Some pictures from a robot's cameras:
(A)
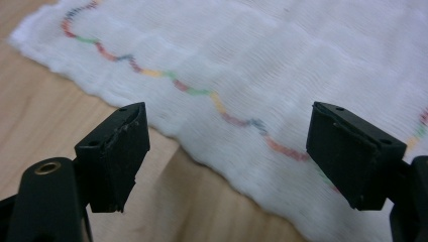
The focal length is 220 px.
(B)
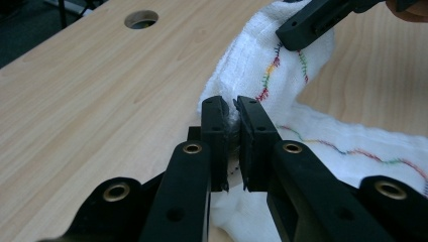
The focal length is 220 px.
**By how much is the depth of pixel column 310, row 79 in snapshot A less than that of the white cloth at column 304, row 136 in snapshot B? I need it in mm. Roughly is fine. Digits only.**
54

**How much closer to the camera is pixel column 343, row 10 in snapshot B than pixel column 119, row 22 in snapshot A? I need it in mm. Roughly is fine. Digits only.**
57

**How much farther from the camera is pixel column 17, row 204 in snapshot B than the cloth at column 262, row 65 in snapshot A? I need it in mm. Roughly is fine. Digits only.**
24

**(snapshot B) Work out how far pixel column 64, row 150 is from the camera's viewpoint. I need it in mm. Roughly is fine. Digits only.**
198

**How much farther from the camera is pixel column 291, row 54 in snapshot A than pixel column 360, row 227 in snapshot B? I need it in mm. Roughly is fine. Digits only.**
104

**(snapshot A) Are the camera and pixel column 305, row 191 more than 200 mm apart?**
No.

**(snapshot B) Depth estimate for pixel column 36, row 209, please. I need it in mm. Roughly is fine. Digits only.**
170

